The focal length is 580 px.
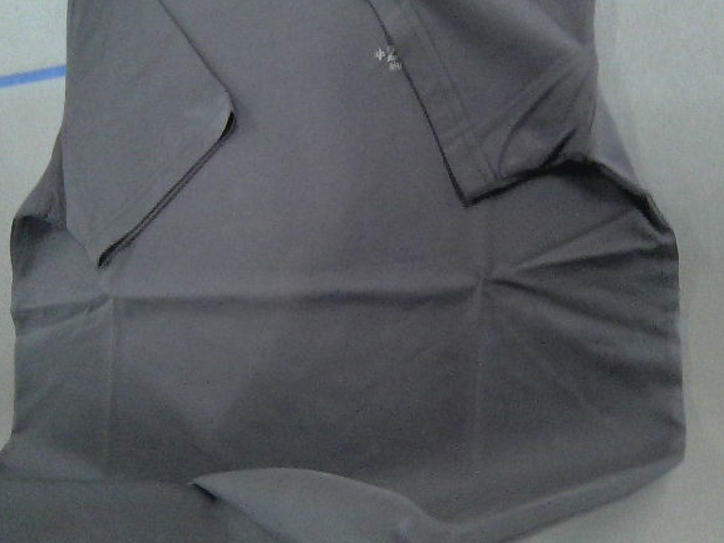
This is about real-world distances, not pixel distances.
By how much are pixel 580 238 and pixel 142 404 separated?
12.80 inches

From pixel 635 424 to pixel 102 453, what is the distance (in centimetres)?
37.4

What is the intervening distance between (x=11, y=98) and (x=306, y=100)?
281 mm

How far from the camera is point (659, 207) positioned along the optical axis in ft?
1.04

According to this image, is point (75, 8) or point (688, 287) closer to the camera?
point (688, 287)

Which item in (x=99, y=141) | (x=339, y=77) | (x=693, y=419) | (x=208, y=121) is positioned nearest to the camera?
(x=693, y=419)

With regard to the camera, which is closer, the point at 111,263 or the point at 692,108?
the point at 692,108

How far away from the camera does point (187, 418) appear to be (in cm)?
41.5

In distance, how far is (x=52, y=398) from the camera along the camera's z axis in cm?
46.4

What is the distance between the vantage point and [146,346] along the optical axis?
432 mm

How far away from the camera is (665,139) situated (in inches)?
12.49

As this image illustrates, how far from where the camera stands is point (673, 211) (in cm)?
31.4

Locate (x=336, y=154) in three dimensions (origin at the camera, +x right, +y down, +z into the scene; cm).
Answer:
(-1.7, -7.8, 38.7)

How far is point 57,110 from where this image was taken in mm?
482

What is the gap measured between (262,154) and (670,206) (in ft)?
0.85

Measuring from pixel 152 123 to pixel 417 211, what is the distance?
0.22m

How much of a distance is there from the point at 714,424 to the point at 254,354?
0.28 meters

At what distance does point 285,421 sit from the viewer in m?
0.39

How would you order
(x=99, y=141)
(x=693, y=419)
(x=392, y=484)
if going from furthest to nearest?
(x=99, y=141), (x=392, y=484), (x=693, y=419)

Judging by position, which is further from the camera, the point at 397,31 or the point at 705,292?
the point at 397,31

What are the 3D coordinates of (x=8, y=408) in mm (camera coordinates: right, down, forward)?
(-288, 112, 479)

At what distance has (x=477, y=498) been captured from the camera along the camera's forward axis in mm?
339

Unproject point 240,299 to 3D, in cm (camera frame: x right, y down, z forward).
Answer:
(-8.4, 1.9, 40.4)
